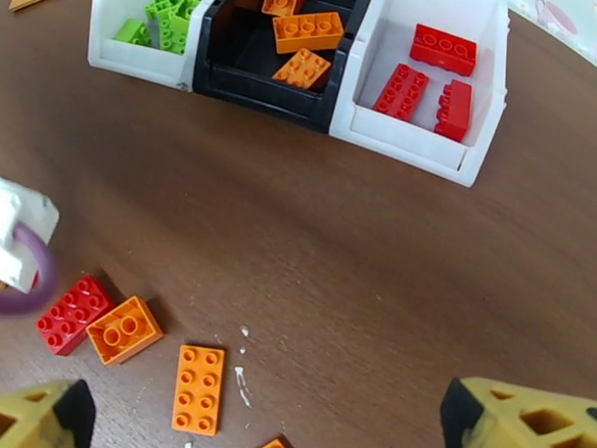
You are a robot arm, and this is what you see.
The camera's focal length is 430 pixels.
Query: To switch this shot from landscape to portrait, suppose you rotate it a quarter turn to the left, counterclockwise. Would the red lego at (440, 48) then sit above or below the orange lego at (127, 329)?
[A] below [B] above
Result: B
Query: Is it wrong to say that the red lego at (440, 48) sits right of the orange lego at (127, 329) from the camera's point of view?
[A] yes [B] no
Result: B
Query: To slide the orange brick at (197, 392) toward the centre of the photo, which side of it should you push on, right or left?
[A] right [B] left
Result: B
